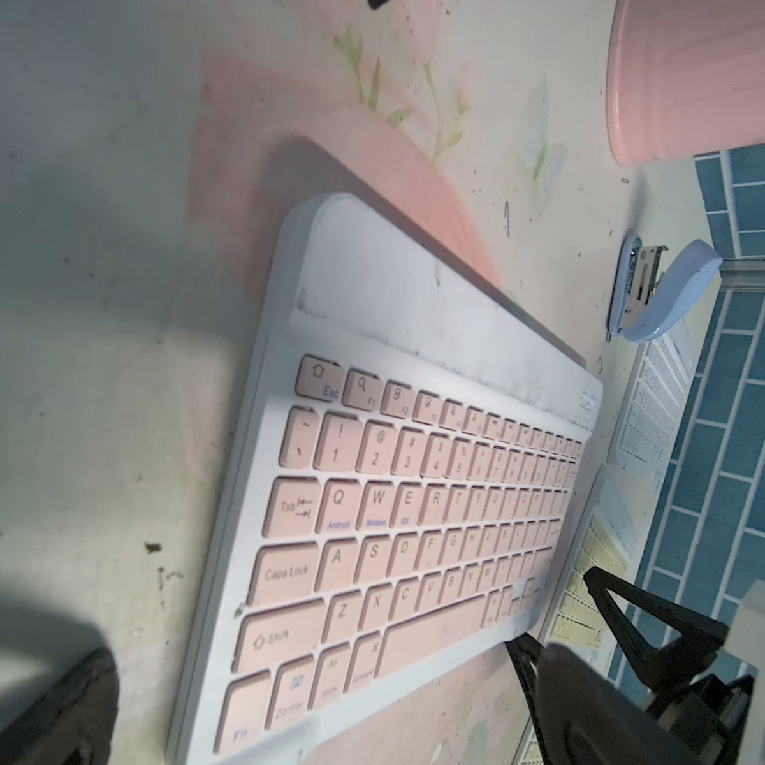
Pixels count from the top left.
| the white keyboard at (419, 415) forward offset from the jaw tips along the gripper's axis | 6 centimetres |
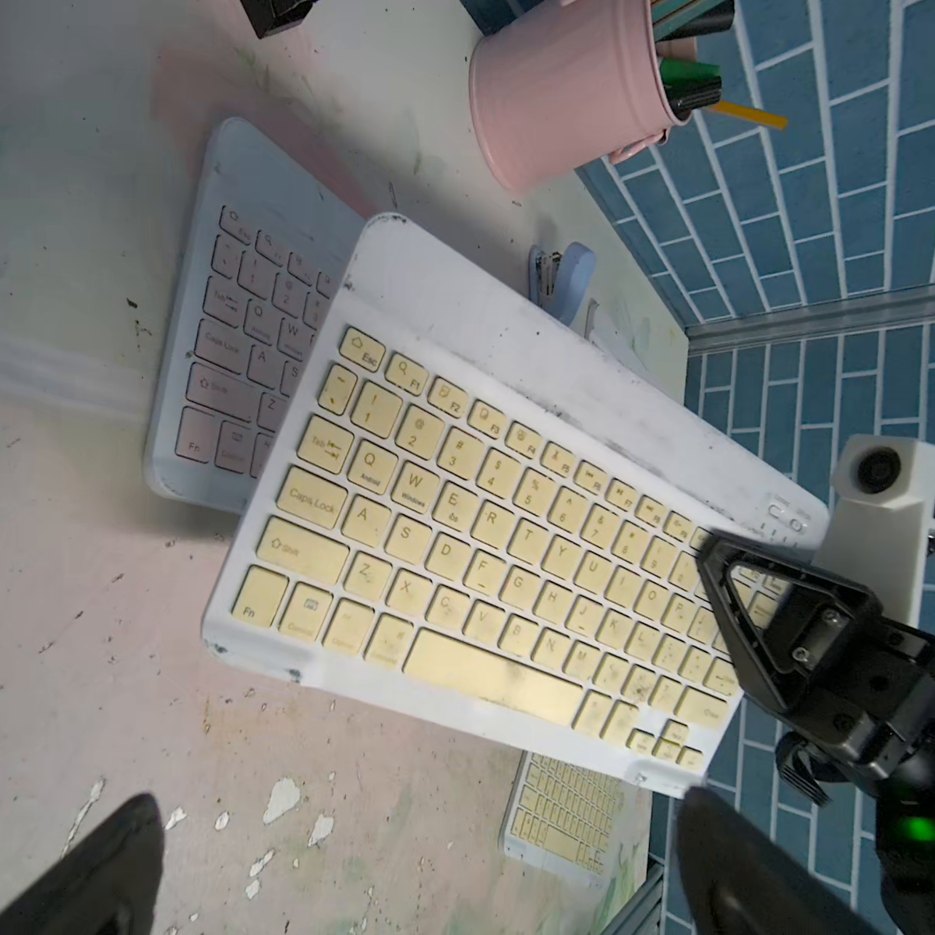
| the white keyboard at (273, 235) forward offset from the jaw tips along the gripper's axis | 20 centimetres |
